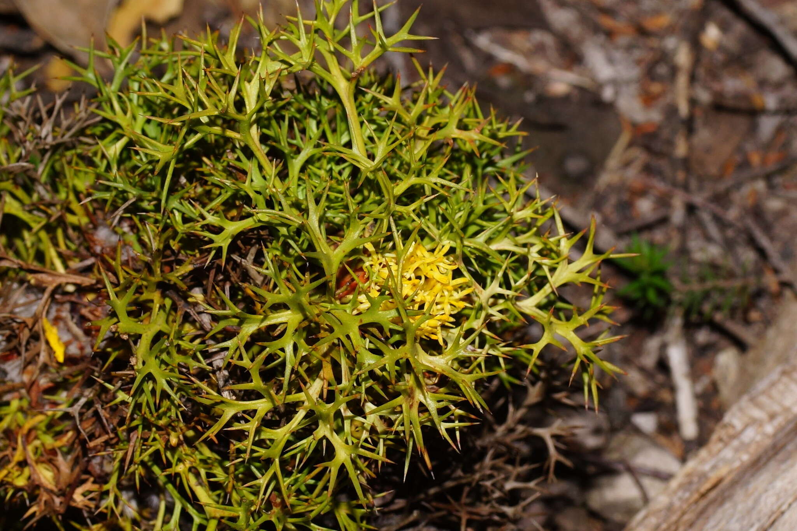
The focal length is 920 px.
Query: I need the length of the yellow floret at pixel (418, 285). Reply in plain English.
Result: Best guess, 2.5 centimetres.
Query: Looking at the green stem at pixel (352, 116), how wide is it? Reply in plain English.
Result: 0.3 centimetres or so.
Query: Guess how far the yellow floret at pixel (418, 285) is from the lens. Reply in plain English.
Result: It's about 19.6 centimetres away.
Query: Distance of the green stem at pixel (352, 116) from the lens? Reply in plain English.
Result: It's 20.8 centimetres away.
